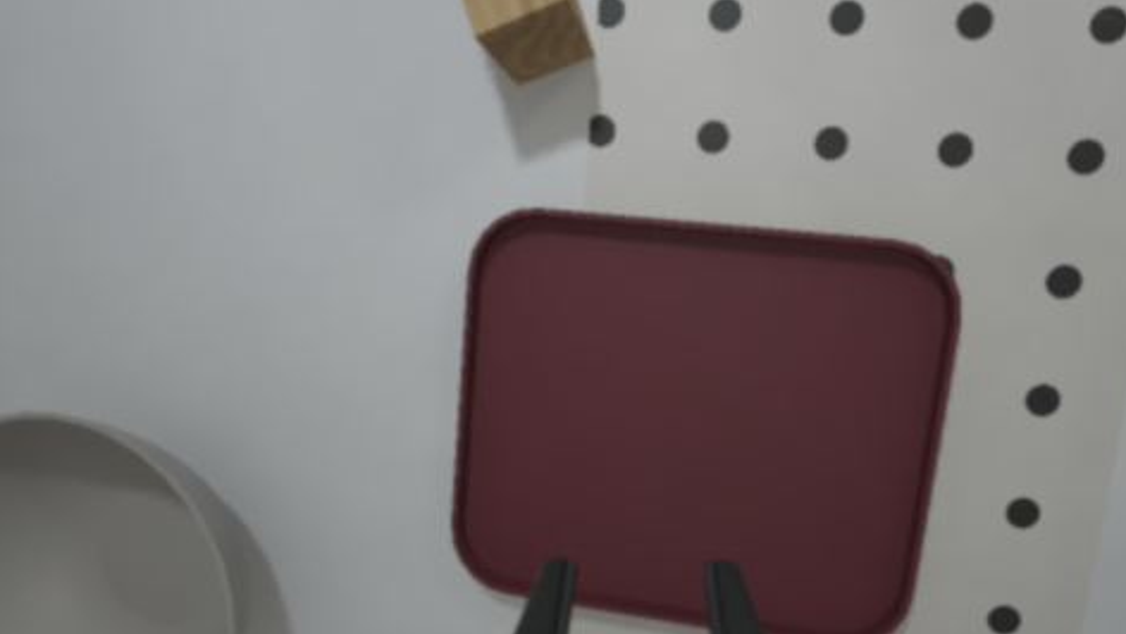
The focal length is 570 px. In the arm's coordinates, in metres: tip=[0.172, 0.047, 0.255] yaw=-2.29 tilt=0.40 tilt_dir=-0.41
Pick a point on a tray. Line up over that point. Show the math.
Tray: pixel (702, 415)
Where the gripper would land: (684, 417)
Error right in the image: about 0.009 m
Error up in the image: about 0.001 m
Image right, in the arm's axes = (cos(yaw), sin(yaw)) = (cos(-2.29), sin(-2.29)) = (-0.659, -0.752)
Image up, in the arm's axes = (-sin(yaw), cos(yaw)) = (0.752, -0.659)
Move = error right * image right + error up * image up = 0.009 * (-0.659, -0.752) + 0.001 * (0.752, -0.659) = (-0.005, -0.007) m
Target = tip + move = (0.172, 0.047) + (-0.005, -0.007) = (0.167, 0.040) m
Distance to move = sqrt((-0.005)^2 + (-0.007)^2) = 0.009 m
Lined up before moving (within 0.02 m)? 0.009 < 0.02, so yes
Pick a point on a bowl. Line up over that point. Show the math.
Bowl: pixel (75, 589)
Where the gripper would land: (684, 417)
Error right in the image: about -0.352 m
Error up in the image: about -0.113 m
Image right, in the arm's axes = (cos(yaw), sin(yaw)) = (cos(-2.29), sin(-2.29)) = (-0.659, -0.752)
Image up, in the arm's axes = (-sin(yaw), cos(yaw)) = (0.752, -0.659)
Move = error right * image right + error up * image up = -0.352 * (-0.659, -0.752) + (-0.113) * (0.752, -0.659) = (0.147, 0.339) m
Target = tip + move = (0.172, 0.047) + (0.147, 0.339) = (0.319, 0.386) m
Distance to move = sqrt(0.147^2 + 0.339^2) = 0.369 m
Lined up before moving (within 0.02 m)? 0.369 >= 0.02, so no
